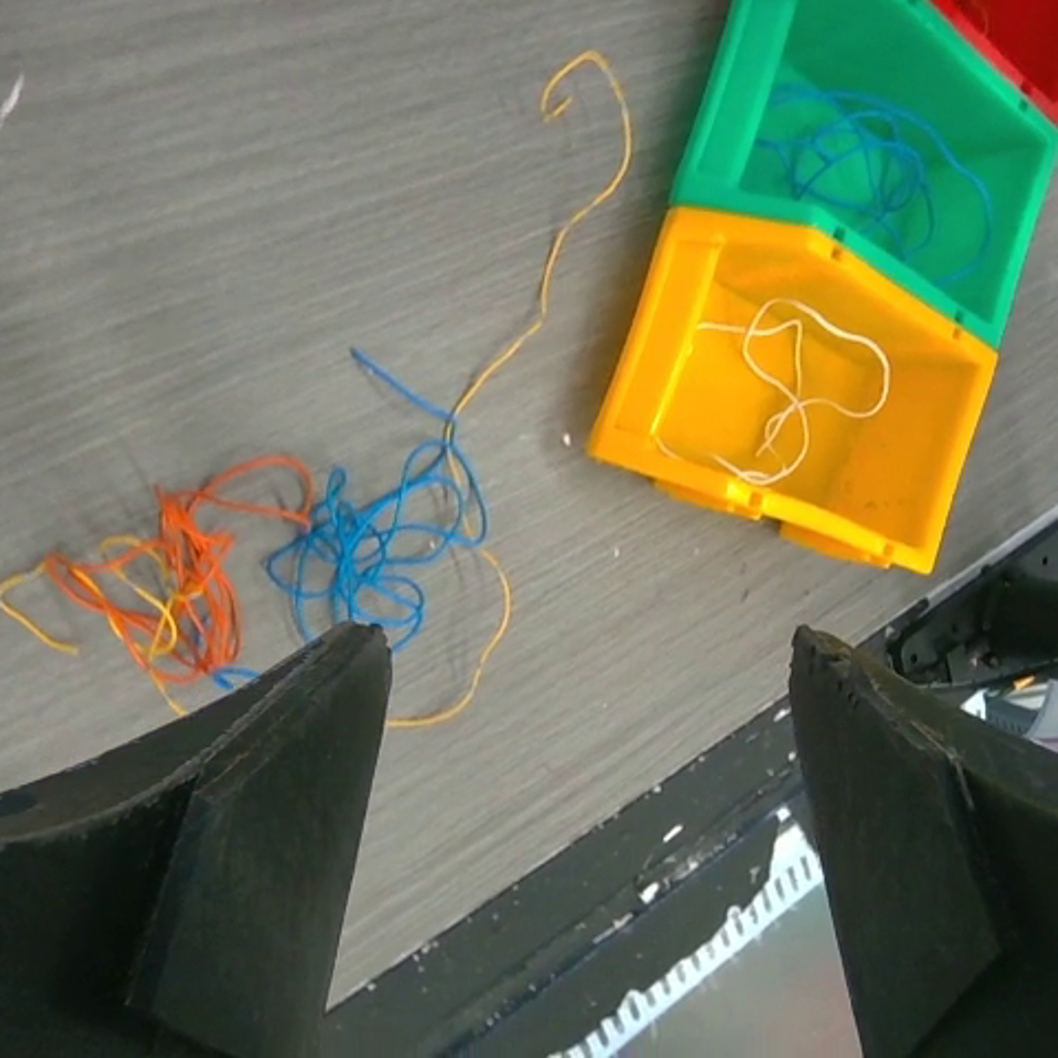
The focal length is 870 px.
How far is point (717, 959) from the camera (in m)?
0.495
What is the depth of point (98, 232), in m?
0.304
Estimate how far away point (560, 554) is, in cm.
41.5
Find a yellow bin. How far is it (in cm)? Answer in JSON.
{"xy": [768, 336], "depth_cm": 45.5}
